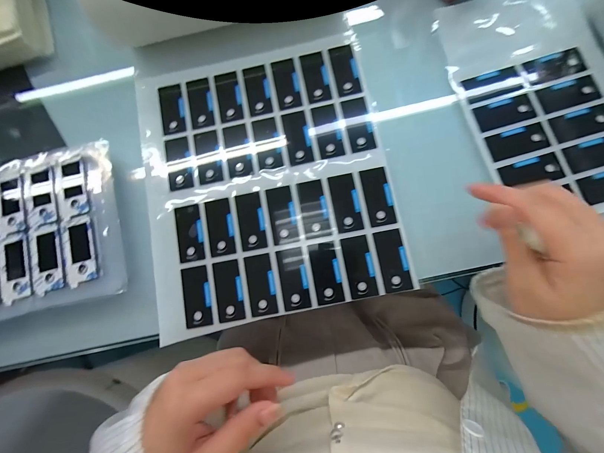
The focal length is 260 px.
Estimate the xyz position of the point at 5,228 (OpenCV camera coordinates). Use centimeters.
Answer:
(-28.7, 0.2, 25.2)

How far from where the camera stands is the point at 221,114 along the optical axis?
0.29 m

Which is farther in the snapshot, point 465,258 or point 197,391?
point 465,258

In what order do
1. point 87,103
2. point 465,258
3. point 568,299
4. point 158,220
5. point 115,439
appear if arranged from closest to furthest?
point 568,299 < point 115,439 < point 465,258 < point 158,220 < point 87,103

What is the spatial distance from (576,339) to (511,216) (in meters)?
0.08

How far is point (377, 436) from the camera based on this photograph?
0.824 feet

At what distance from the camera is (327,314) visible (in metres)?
0.38

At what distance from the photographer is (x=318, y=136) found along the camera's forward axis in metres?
0.28

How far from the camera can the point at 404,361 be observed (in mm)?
333

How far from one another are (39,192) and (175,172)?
0.412 ft

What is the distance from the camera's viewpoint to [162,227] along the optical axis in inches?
10.70

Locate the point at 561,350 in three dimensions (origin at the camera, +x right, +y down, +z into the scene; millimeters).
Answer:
(167, 80, 168)

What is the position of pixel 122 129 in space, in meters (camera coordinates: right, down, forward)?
(-0.234, -0.127, 0.341)

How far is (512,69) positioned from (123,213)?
426 mm

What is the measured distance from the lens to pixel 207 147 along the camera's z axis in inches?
11.12

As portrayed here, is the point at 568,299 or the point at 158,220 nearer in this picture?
the point at 568,299

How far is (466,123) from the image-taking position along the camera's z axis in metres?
0.27

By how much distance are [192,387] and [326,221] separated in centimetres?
17.5

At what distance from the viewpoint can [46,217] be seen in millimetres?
252

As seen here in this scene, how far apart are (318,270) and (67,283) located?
0.772ft

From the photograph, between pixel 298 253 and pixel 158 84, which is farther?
pixel 158 84

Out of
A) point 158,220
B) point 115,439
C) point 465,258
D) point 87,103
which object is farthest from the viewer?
point 87,103

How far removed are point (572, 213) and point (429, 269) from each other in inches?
4.22
